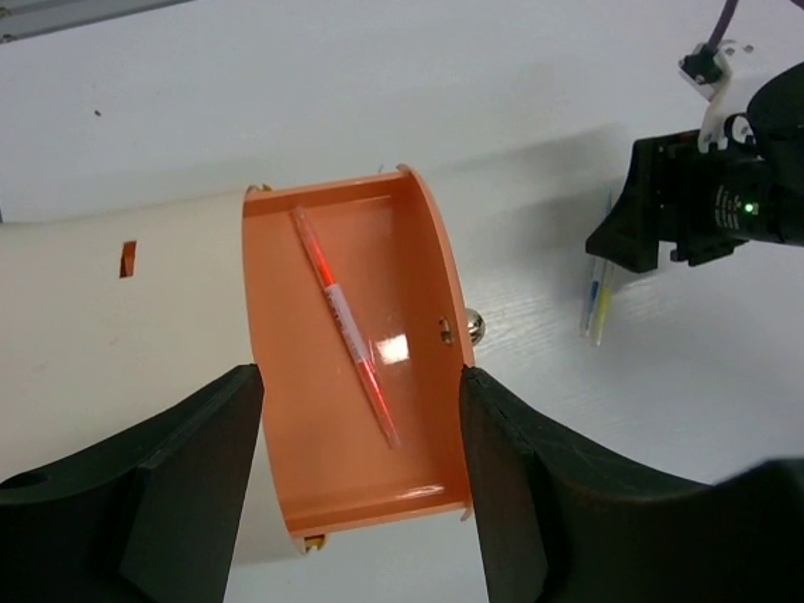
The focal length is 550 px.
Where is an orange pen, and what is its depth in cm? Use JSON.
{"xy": [356, 345], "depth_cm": 31.2}
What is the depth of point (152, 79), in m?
0.524
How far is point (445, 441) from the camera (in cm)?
30.3
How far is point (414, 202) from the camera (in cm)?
31.1
